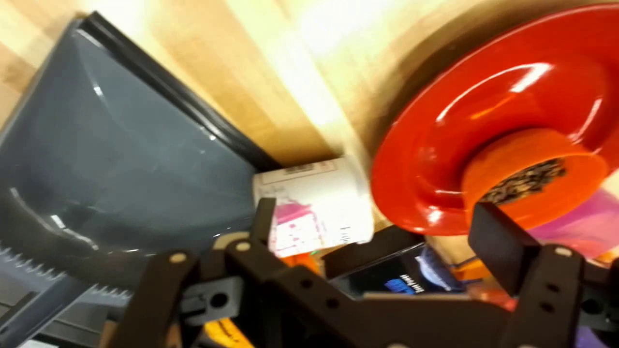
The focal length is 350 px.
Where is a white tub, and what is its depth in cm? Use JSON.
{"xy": [321, 203], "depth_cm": 28.2}
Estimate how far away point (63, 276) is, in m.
0.287
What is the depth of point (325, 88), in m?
0.273
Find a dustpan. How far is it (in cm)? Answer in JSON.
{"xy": [130, 144], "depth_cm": 28.8}
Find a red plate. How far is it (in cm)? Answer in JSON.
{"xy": [415, 144], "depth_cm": 31.9}
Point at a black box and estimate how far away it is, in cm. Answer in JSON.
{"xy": [391, 275], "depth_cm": 44.1}
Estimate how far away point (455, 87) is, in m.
0.271
